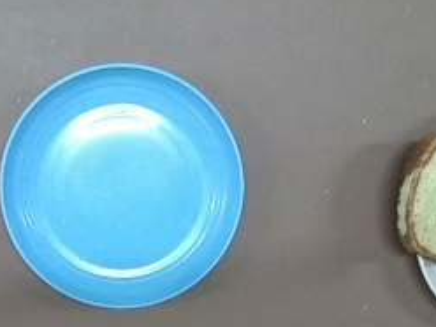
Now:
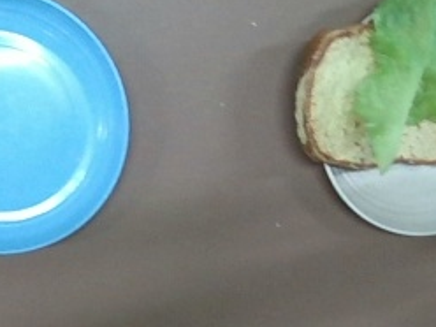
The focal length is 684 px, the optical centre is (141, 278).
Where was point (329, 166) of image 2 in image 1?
[422, 257]
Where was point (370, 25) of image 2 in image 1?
out of view
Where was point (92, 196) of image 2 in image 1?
[199, 262]
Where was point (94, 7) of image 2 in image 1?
[221, 92]
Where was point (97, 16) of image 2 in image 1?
[223, 100]
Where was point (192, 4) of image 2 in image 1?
[310, 98]
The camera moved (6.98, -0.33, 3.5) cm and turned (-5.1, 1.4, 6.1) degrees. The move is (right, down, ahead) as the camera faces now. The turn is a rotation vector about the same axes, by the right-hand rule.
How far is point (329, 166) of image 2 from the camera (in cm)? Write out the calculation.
Match in image 1: (422, 257)
Lens distortion: small
With the camera's turn undone = (422, 257) rotated by (5.1, -1.4, -6.1) degrees = (398, 167)
Disparity in x = 398 − 329 = 69 px
Pixels from centre = 398 − 141 = 257 px
Depth = (focal length × move right − pixels from centre × move ahead) ÷ disparity = (684 × 6.98 − 257 × 3.5) ÷ 69 = (4774.32 − 899.5) ÷ 69 = 3874.82 ÷ 69 = 56.2 cm
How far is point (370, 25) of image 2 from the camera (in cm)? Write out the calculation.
Match in image 1: out of view, so can't triangulate
Estimated depth ≈ 51.2 cm
